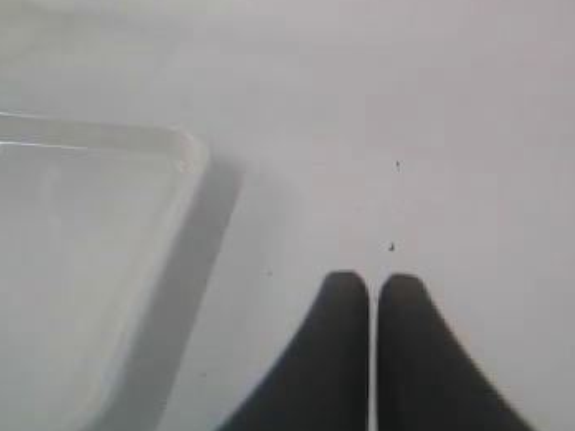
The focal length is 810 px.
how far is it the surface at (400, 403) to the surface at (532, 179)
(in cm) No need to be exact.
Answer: 32 centimetres
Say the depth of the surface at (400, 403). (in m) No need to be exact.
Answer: 0.09 metres
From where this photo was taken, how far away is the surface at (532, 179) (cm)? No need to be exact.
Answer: 38 centimetres
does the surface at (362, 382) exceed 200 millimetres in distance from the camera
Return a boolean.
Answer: False
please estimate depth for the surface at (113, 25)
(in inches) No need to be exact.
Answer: 20 inches
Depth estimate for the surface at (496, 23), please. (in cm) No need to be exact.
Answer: 50 centimetres
